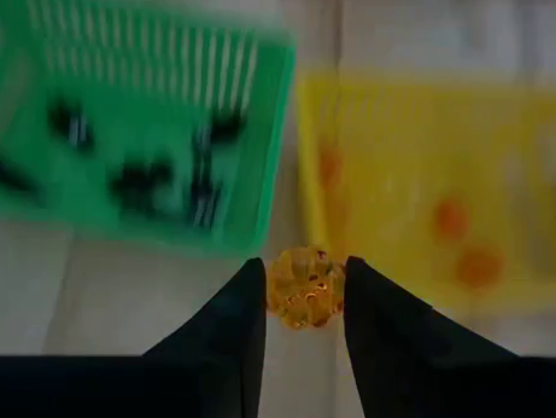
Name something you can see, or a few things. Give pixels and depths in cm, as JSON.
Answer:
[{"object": "green tray", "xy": [103, 122], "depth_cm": 21.2}, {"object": "yellow tray", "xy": [452, 181], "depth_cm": 24.3}]

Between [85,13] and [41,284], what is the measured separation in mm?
132

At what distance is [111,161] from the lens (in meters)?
0.205

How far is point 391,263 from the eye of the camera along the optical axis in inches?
8.48

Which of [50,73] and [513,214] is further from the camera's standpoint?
[513,214]

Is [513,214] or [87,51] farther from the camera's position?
[513,214]

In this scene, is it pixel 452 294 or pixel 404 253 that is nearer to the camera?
pixel 452 294

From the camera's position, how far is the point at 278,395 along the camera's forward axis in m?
0.183

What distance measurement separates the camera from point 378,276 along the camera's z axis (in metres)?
0.094

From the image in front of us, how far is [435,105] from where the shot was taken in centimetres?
21.8

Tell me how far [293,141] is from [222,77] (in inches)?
2.16

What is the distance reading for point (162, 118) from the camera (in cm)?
21.9

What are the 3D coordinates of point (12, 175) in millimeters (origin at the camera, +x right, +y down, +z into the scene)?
(-134, -17, 191)

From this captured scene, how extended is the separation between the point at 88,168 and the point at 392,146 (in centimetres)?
17.5

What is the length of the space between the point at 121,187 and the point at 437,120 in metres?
0.180

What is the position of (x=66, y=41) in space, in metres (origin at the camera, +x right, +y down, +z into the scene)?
(-0.112, -0.088, 0.200)

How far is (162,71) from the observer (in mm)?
212

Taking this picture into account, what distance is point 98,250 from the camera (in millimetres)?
189
